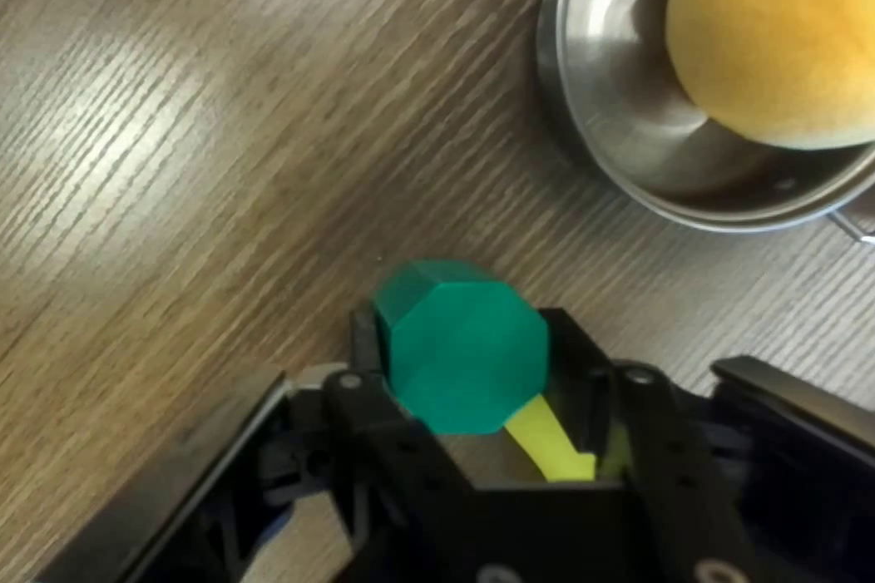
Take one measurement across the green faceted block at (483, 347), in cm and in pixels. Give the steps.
Physical size ≈ 4.0 cm
Edges: (386, 347), (547, 347)
Apparent size = 547 − 386 = 161 px
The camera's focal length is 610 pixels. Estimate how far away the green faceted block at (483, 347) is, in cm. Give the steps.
Depth = focal length × physical size ÷ apparent size = 610 × 4.0 ÷ 161 = 15.2 cm
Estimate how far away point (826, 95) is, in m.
0.12
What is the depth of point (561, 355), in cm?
14.9
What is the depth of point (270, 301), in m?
0.19
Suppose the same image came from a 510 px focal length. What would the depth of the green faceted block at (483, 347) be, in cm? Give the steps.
Depth = focal length × physical size ÷ apparent size = 510 × 4.0 ÷ 161 = 12.7 cm
